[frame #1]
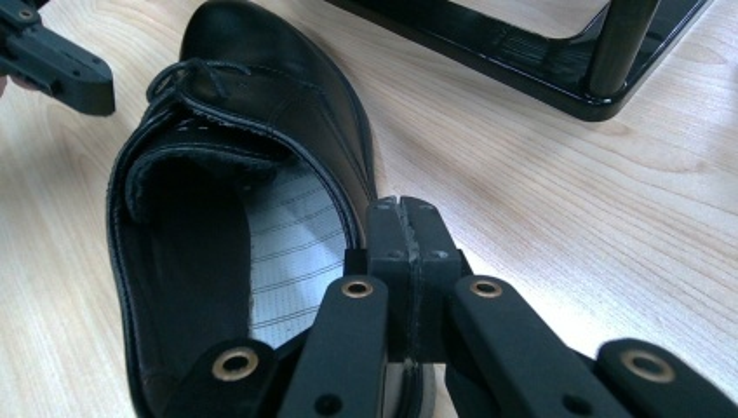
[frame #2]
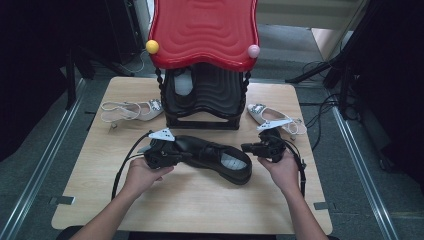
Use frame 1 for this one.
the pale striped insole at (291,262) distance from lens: 203mm.
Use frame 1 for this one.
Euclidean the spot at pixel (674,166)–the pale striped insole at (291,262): 189mm.
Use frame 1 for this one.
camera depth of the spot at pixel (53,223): 268mm.
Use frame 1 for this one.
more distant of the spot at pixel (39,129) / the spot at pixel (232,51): The spot at pixel (39,129).
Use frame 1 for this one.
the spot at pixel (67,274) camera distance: 245mm.
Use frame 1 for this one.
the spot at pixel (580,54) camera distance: 193mm.
